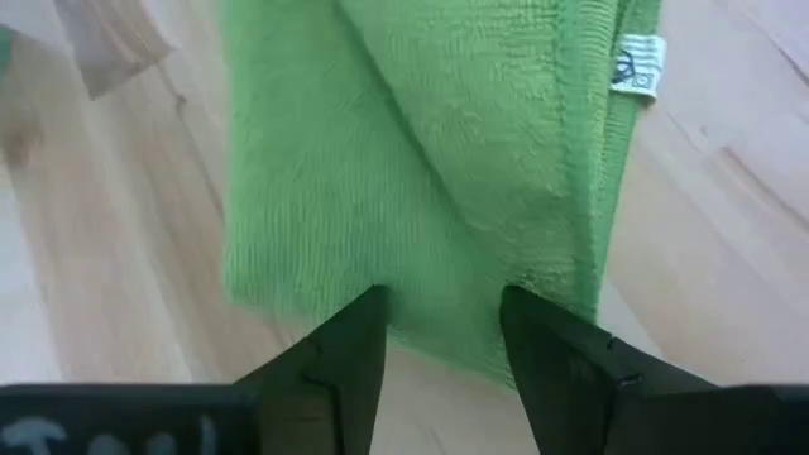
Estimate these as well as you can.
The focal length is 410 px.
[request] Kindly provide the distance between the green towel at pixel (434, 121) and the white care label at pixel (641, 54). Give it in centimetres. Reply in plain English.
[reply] That's roughly 8.3 cm.
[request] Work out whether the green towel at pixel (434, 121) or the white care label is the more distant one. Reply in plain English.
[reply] Farther: the white care label
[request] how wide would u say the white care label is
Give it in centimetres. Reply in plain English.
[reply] roughly 1.5 cm
